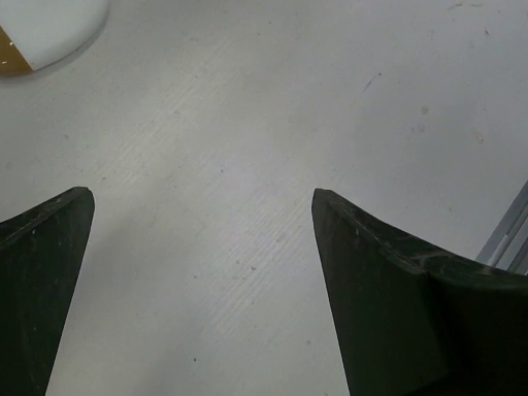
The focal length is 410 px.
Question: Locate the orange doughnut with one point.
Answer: This image doesn't seem to have an orange doughnut in it.

